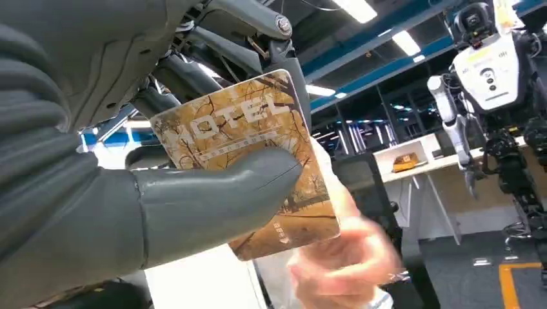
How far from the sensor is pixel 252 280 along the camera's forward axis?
51.2cm

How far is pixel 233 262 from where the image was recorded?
0.500 m

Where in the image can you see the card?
(246, 125)
